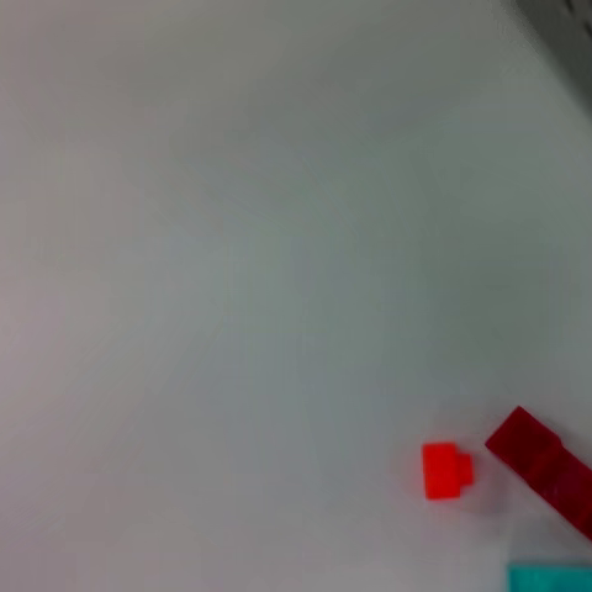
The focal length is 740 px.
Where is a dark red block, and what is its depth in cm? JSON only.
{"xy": [569, 487], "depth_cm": 22.2}
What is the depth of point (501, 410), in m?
0.230
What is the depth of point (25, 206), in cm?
25.4
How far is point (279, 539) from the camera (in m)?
0.225
